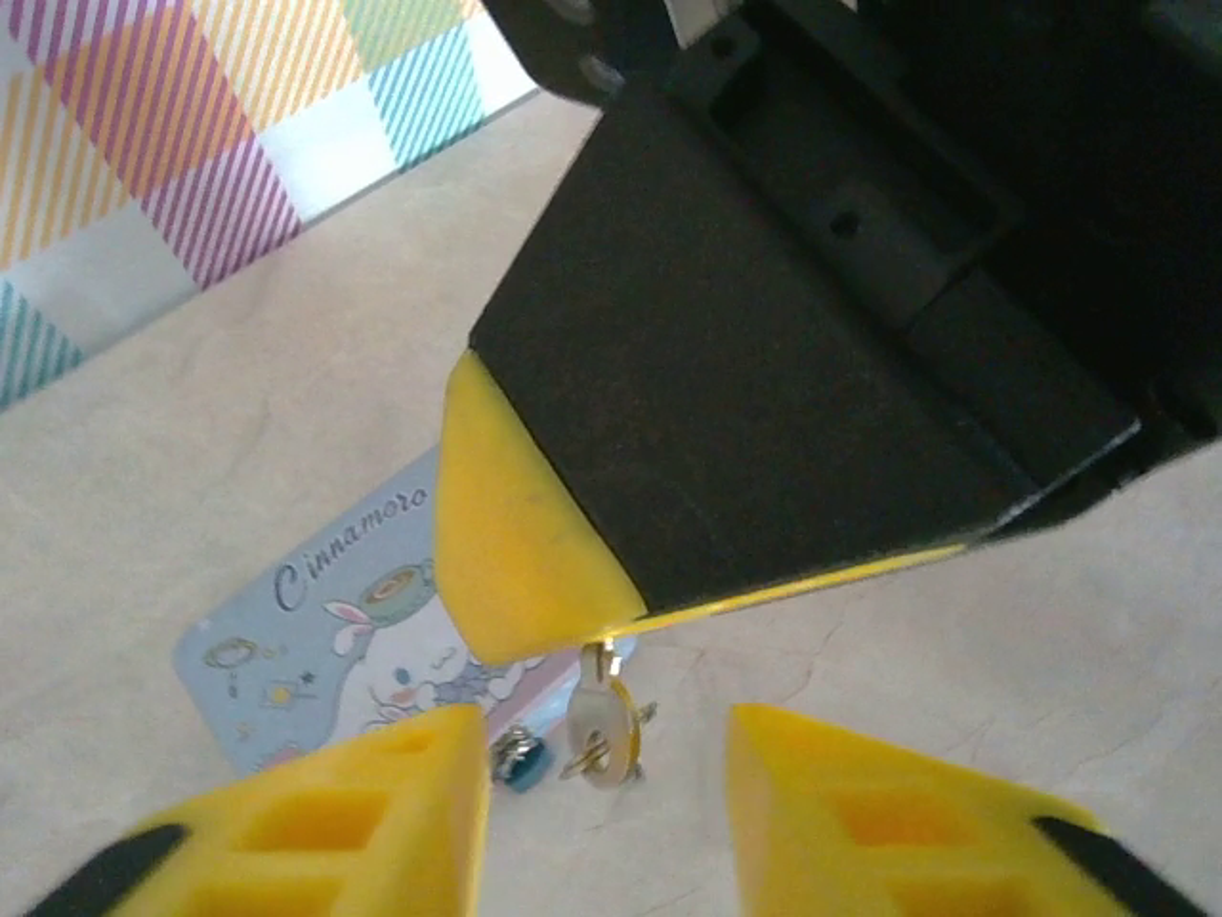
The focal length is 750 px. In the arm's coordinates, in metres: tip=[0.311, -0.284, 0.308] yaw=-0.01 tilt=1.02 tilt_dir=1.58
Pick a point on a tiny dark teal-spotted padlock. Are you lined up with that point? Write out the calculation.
Tiny dark teal-spotted padlock: at (514, 757)
Spot straight below the gripper: (630, 884)
Offset right in the picture ≈ -0.048 m
Offset up in the picture ≈ 0.048 m
Picture right, in the arm's axes = (cos(yaw), sin(yaw)) = (cos(-0.01), sin(-0.01)) = (1.000, -0.010)
Picture up, in the arm's axes = (-sin(yaw), cos(yaw)) = (0.010, 1.000)
Move = offset right × picture right + offset up × picture up = -0.048 × (1.000, -0.010) + 0.048 × (0.010, 1.000) = (-0.048, 0.048) m
New position = tip + move = (0.311, -0.284) + (-0.048, 0.048) = (0.263, -0.236) m
Length of the move = √((-0.048)² + 0.048²) = 0.068 m
Lined up (within 0.02 m)? 0.068 ≥ 0.02, so no
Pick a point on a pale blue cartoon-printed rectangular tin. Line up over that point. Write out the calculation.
Pale blue cartoon-printed rectangular tin: at (325, 621)
Spot straight below the gripper: (630, 884)
Offset right in the picture ≈ -0.129 m
Offset up in the picture ≈ 0.098 m
Picture right, in the arm's axes = (cos(yaw), sin(yaw)) = (cos(-0.01), sin(-0.01)) = (1.000, -0.010)
Picture up, in the arm's axes = (-sin(yaw), cos(yaw)) = (0.010, 1.000)
Move = offset right × picture right + offset up × picture up = -0.129 × (1.000, -0.010) + 0.098 × (0.010, 1.000) = (-0.128, 0.099) m
New position = tip + move = (0.311, -0.284) + (-0.128, 0.099) = (0.183, -0.185) m
Length of the move = √((-0.128)² + 0.099²) = 0.162 m
Already lined up (within 0.02 m)? 0.162 ≥ 0.02, so no
